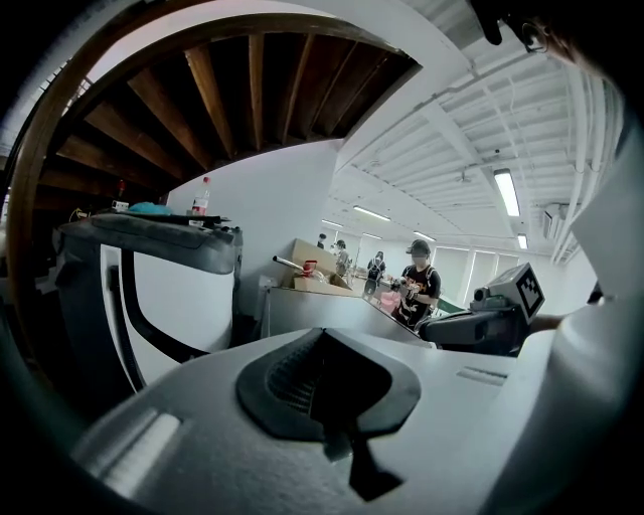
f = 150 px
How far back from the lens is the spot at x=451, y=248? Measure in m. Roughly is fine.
roughly 4.97 metres
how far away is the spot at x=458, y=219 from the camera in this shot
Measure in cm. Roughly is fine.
roughly 325 centimetres
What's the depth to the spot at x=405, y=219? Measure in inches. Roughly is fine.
roughly 184 inches
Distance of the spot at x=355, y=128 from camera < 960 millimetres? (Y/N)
N
